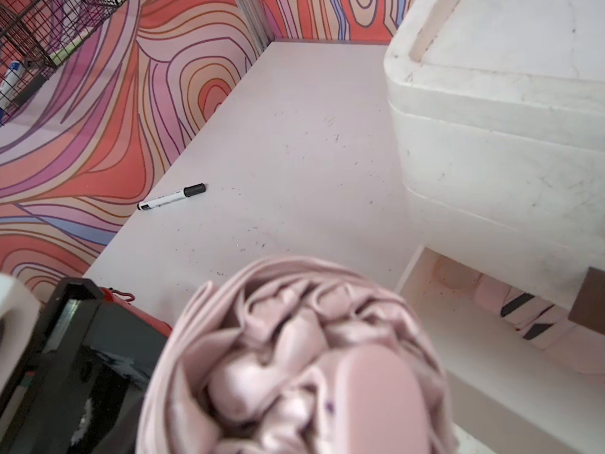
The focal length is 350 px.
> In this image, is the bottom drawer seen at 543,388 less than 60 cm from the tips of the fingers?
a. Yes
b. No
a.
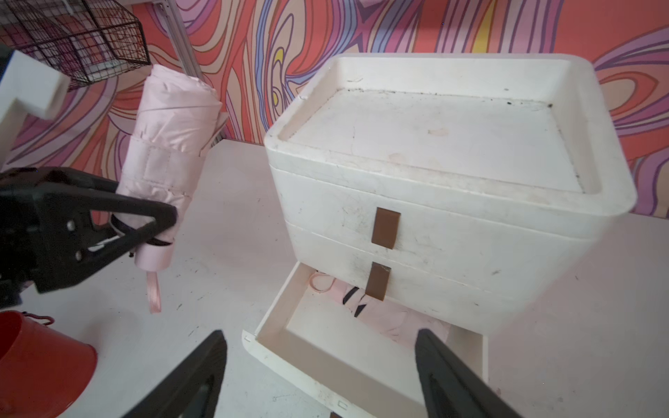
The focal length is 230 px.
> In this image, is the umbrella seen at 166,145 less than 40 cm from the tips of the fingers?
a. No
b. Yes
b.
